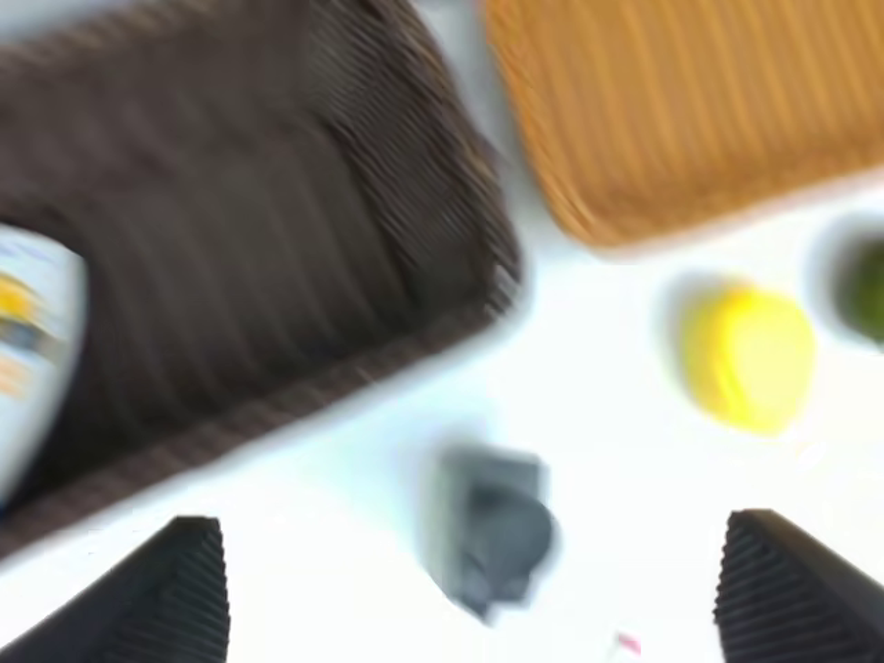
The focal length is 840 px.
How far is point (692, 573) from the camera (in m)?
0.45
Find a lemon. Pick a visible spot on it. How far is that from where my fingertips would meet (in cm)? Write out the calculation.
Where the fingertips would meet: at (472, 541), depth ≈ 12.4 cm
Lemon: at (746, 352), depth ≈ 41.6 cm
Ahead = object depth - fingertip depth = 41.6 - 12.4 = 29.2 cm
Right of the fingertips ≈ 14.3 cm
Down from the fingertips ≈ -2.2 cm
Total distance = √(ahead² + right² + down²) = √(29.2² + 14.3² + (-2.2)²) = 32.6 cm
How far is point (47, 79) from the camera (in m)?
0.35
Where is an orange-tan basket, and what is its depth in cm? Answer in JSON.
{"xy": [691, 112], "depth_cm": 46.9}
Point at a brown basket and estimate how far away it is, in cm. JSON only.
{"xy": [456, 154], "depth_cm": 36.3}
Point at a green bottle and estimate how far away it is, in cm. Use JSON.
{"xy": [491, 531], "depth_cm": 31.8}
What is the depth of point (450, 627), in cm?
42.3
